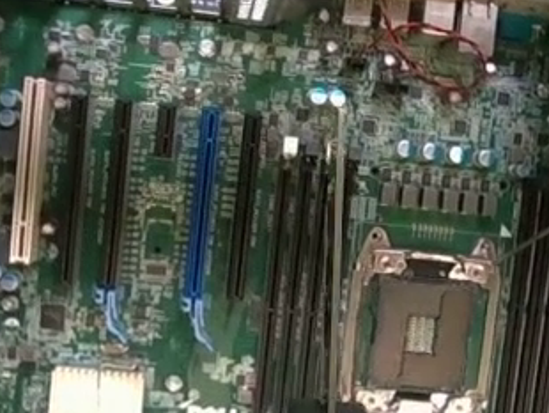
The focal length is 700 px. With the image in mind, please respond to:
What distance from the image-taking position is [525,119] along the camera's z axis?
14.08 inches

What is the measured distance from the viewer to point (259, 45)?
34.5 centimetres

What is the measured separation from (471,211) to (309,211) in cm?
8.3

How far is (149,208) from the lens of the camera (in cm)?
34.2

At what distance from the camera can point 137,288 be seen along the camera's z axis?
1.127ft

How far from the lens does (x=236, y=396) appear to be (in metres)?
0.352

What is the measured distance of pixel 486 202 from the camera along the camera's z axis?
13.83 inches

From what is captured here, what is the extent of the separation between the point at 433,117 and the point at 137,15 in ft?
0.508

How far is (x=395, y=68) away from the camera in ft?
1.142

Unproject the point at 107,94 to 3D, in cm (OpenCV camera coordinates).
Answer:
(-8.1, -5.4, 33.9)

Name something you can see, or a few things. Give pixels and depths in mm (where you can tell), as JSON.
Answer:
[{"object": "ram", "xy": [337, 254]}, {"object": "CPU socket", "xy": [424, 332], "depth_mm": 359}]

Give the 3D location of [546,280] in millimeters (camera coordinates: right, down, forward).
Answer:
(142, 39, 363)

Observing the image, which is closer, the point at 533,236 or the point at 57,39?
the point at 57,39

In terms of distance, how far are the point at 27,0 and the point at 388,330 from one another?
0.791 ft

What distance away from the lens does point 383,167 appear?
0.352 metres

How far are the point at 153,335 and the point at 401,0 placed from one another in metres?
0.201
